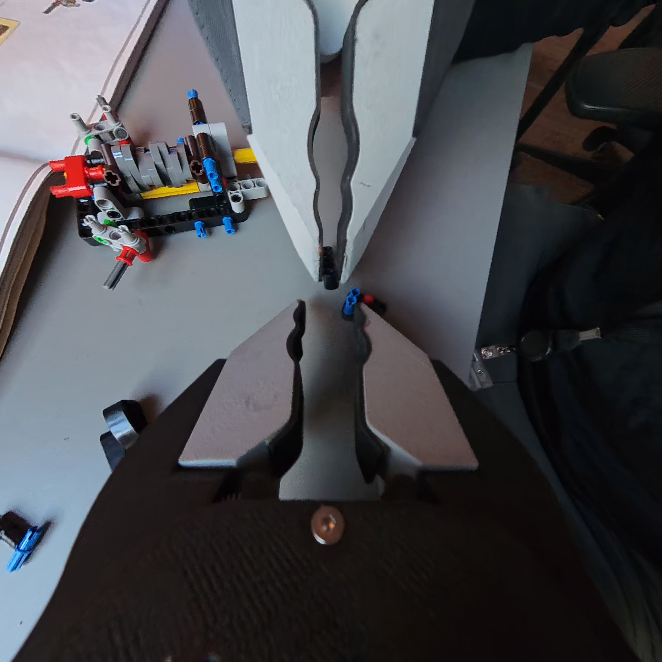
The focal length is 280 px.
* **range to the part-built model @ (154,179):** 14.6 cm
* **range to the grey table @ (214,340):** 15.0 cm
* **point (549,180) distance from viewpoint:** 105.1 cm
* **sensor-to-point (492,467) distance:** 6.3 cm
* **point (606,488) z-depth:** 21.6 cm
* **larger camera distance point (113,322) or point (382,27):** Point (113,322)
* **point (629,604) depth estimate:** 22.1 cm
